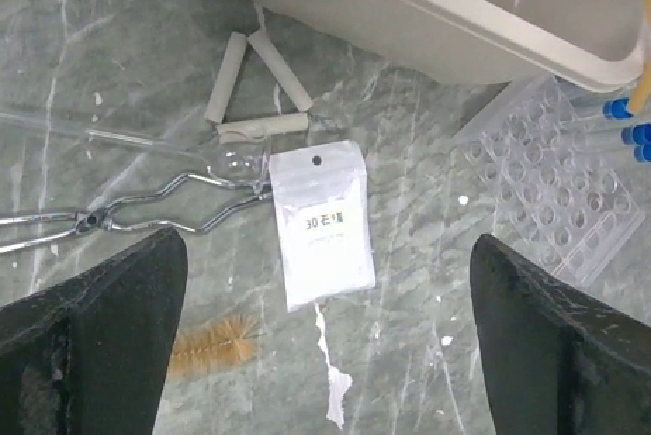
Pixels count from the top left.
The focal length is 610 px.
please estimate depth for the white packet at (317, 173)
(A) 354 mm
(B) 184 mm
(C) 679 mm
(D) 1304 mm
A
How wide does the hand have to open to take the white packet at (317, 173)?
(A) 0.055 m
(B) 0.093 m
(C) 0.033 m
A
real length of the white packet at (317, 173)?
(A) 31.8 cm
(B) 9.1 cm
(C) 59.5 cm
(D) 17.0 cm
B
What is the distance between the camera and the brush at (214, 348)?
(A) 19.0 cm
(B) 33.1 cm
B
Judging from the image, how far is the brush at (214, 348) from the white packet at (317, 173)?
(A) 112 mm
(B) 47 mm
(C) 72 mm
A
